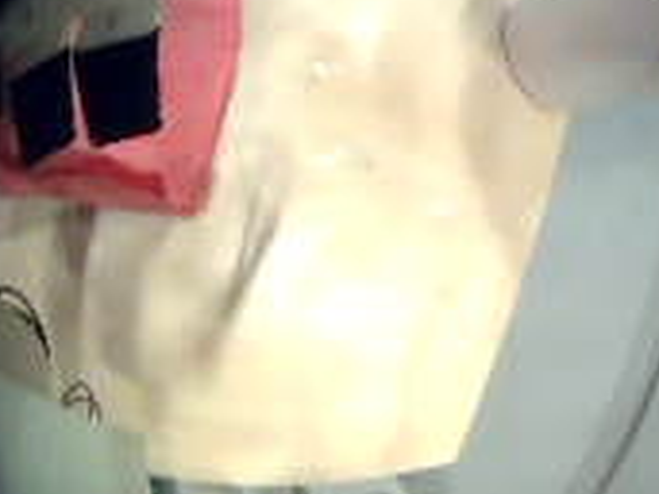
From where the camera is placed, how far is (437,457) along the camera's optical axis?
0.34 metres

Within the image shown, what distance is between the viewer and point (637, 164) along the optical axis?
17.72 inches

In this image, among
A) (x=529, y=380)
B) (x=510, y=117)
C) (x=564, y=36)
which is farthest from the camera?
(x=529, y=380)

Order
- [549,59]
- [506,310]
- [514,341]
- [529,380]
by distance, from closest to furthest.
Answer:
[549,59] < [506,310] < [529,380] < [514,341]

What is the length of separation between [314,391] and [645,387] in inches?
28.77

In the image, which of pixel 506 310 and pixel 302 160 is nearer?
pixel 302 160

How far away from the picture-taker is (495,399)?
74.7cm

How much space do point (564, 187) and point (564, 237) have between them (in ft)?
0.56

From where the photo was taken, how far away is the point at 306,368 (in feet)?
0.90

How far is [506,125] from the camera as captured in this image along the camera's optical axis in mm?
287

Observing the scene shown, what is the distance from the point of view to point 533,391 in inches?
24.69

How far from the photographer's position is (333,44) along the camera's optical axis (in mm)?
232

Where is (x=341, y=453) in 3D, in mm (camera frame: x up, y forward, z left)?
(-234, 300, 6)

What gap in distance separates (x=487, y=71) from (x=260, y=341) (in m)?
0.37

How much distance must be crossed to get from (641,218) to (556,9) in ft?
2.07

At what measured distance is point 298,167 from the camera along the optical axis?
247 millimetres

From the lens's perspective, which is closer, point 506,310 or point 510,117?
point 510,117

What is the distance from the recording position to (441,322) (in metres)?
0.31

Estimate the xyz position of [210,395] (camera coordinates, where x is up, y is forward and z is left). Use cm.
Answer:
(-12.9, 25.6, 11.8)

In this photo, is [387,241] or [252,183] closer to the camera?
[252,183]

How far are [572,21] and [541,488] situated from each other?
1.06m

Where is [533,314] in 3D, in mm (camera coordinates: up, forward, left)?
(-208, 688, -583)

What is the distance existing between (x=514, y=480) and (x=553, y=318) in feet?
1.77
